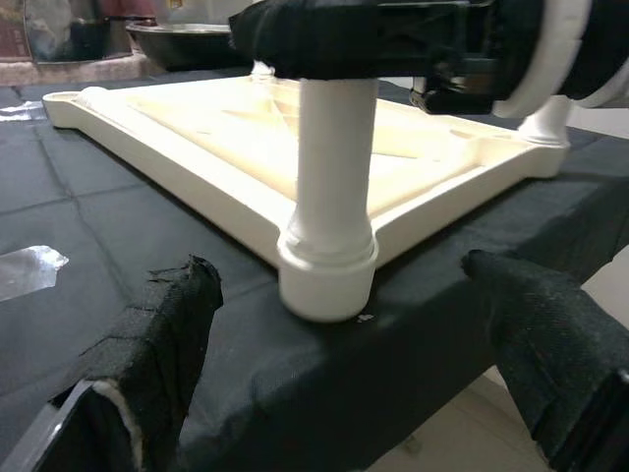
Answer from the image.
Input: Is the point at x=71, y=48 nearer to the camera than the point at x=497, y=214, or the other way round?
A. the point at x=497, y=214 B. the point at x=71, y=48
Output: A. the point at x=497, y=214
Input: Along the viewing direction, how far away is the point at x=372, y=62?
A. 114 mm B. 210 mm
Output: A. 114 mm
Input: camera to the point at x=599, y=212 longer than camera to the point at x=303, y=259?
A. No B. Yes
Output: B. Yes
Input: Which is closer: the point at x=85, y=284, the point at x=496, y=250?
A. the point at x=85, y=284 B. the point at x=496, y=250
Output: A. the point at x=85, y=284
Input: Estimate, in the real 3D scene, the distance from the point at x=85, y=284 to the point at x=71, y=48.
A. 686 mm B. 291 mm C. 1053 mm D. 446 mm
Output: C. 1053 mm
